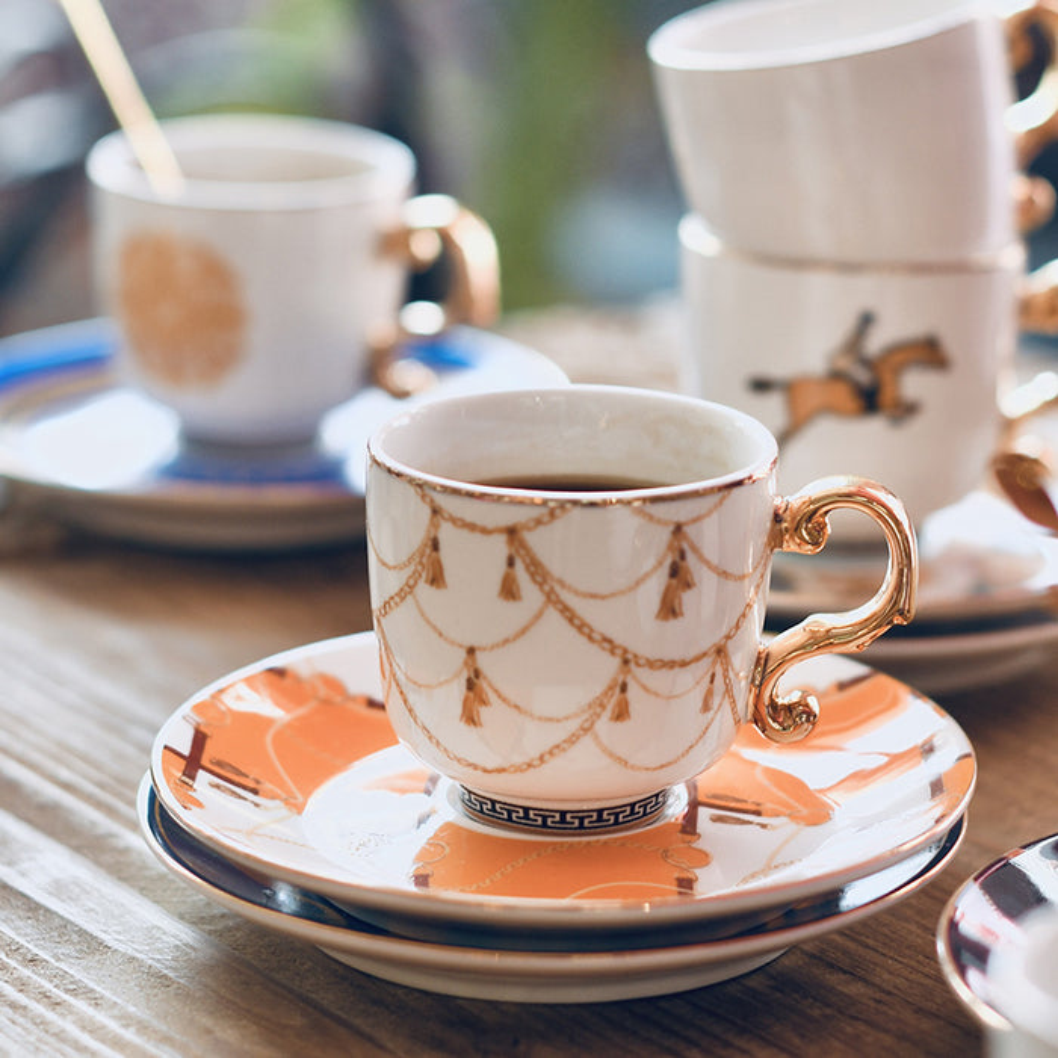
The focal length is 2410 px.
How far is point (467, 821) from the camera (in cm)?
46.3
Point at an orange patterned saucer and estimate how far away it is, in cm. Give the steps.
Location: (535, 959)
Opposite edges: (160, 862), (928, 880)
Size in pixels = sqrt((928 - 160)**2 + (880 - 862)**2) = 768 px
True size ~ 13.5 cm
Distance = focal length * true size / size in pixels = 2410 * 13.5 / 768 = 42.4 cm
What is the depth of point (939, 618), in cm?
56.1
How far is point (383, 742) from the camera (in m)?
0.499
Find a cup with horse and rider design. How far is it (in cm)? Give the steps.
Location: (857, 361)
Opposite edges: (685, 307), (999, 410)
Size in pixels = sqrt((999 - 685)**2 + (410 - 307)**2) = 330 px
True size ~ 8.0 cm
Distance = focal length * true size / size in pixels = 2410 * 8.0 / 330 = 58.4 cm
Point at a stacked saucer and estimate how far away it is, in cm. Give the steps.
Location: (544, 900)
Opposite edges: (145, 827), (955, 845)
Size in pixels = sqrt((955 - 145)**2 + (845 - 827)**2) = 810 px
True size ~ 15.1 cm
Distance = focal length * true size / size in pixels = 2410 * 15.1 / 810 = 44.9 cm
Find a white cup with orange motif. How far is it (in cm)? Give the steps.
Location: (594, 594)
Opposite edges: (372, 612), (912, 567)
Size in pixels = sqrt((912 - 372)**2 + (612 - 567)**2) = 542 px
True size ~ 10.1 cm
Distance = focal length * true size / size in pixels = 2410 * 10.1 / 542 = 44.9 cm
